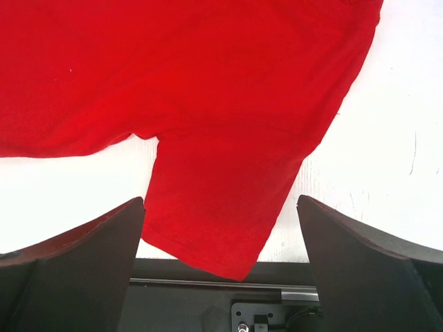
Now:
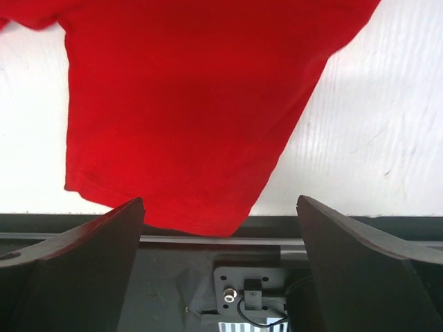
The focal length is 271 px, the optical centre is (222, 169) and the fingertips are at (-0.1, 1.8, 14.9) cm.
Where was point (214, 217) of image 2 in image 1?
[233, 262]
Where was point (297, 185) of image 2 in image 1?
[290, 239]
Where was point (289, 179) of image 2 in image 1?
[285, 235]
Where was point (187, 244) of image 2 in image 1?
[212, 285]
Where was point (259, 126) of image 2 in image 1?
[264, 198]
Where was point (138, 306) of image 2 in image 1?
out of view
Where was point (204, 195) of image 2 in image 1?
[227, 243]
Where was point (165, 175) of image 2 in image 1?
[203, 228]
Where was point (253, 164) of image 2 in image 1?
[260, 222]
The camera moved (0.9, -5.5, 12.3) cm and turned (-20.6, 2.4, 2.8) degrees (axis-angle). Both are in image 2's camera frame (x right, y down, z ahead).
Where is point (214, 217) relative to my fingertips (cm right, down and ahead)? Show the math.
Match in image 1: (233, 262)
Lens distortion: small
With the camera's turn undone = (233, 262) rotated by (20.6, -2.4, -2.8) degrees = (223, 161)
Disparity in y = 161 - 217 = -56 px
Pixels from centre = 161 - 169 = -8 px
Depth = (focal length · move down - pixels from centre · move ahead) / disparity = (271 · (-5.5) - (-8) · 12.3) / (-56) = (-1490.5 - (-98.4)) / (-56) = -1392.1 / (-56) = 24.9 cm
Right of the camera = (x - centre x) · depth / focal length = (214 - 222) · 24.9 / 271 = -0.7 cm
Down from the camera = (y - centre y) · depth / focal length = (217 - 169) · 24.9 / 271 = 4.4 cm
From the fingertips = (right, down, depth) - fingertips = (-0.7, 4.4, 24.9) - (-0.1, 1.8, 14.9) = (-0.6, 2.6, 10.0) cm
Between the fingers? no
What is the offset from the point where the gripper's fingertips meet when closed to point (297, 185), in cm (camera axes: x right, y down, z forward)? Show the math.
Match in image 1: (290, 239)
Lens distortion: small
With the camera's turn undone = (290, 239) rotated by (20.6, -2.4, -2.8) degrees = (277, 137)
Disparity in y = 137 - 185 = -48 px
Pixels from centre = 137 - 169 = -32 px
Depth = (focal length · move down - pixels from centre · move ahead) / disparity = (271 · (-5.5) - (-32) · 12.3) / (-48) = (-1490.5 - (-393.6)) / (-48) = -1096.9 / (-48) = 22.9 cm
Right of the camera = (x - centre x) · depth / focal length = (297 - 222) · 22.9 / 271 = 6.3 cm
Down from the camera = (y - centre y) · depth / focal length = (185 - 169) · 22.9 / 271 = 1.4 cm
From the fingertips = (right, down, depth) - fingertips = (6.3, 1.4, 22.9) - (-0.1, 1.8, 14.9) = (6.4, -0.4, 8.0) cm
Between the fingers? no
